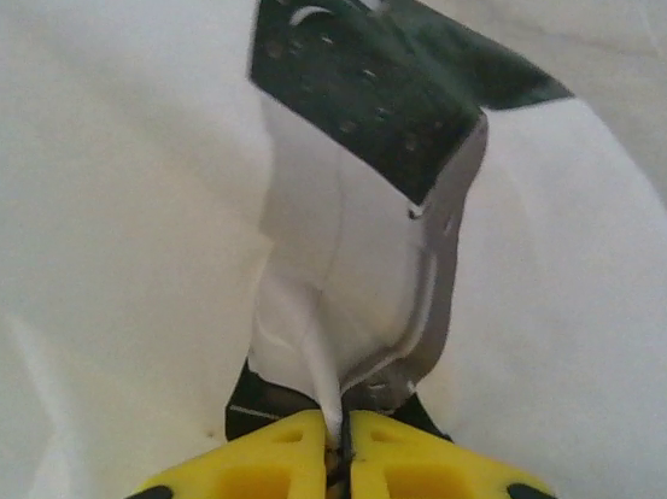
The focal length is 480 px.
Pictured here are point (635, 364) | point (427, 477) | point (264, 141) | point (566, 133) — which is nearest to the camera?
point (427, 477)

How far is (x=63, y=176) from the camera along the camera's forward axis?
19.2cm

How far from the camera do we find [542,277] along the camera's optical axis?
13.9 cm

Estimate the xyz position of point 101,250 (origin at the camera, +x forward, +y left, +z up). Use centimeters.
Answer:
(17.9, 8.8, 0.0)

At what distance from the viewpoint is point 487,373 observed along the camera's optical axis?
0.137 m

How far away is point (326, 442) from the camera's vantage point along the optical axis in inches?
3.06

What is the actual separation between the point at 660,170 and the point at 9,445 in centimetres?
23.3

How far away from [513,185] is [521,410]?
6.7 centimetres

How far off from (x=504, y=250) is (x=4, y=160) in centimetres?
20.1

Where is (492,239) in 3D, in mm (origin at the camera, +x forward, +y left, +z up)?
(146, -49, 3)

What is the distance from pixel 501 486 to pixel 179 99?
171 millimetres

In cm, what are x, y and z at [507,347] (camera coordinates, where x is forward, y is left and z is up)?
(13.7, -5.1, -2.9)

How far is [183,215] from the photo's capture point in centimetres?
17.5

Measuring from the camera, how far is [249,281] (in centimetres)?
16.1

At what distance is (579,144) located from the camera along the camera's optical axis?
0.478 ft

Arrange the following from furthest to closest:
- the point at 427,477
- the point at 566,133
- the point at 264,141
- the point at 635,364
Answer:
the point at 264,141 → the point at 566,133 → the point at 635,364 → the point at 427,477

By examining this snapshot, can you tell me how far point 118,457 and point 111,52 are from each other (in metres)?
0.157

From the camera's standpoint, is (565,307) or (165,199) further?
(165,199)

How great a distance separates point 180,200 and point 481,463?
14.3 centimetres

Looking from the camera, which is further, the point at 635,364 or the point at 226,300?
the point at 226,300

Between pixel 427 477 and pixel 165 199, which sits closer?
pixel 427 477

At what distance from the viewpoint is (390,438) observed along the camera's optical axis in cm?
7.9

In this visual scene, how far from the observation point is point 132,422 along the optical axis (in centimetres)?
15.7
